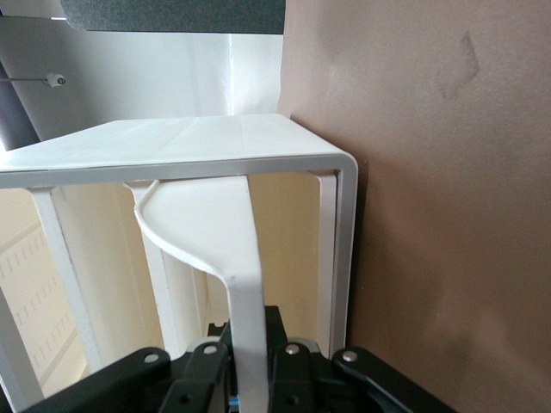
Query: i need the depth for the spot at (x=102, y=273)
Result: Roughly 27.7 centimetres from the viewpoint.
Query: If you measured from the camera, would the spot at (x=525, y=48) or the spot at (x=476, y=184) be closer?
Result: The spot at (x=525, y=48), it seems.
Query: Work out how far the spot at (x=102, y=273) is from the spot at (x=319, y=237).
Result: Roughly 18.3 centimetres in a straight line.
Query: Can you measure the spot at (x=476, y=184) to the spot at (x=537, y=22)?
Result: Close to 5.5 centimetres.
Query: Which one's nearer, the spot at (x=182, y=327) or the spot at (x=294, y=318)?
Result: The spot at (x=182, y=327), by the look of it.
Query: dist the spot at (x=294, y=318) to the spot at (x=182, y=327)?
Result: Estimated: 11.7 centimetres.
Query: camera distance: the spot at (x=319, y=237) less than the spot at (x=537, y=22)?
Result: nope
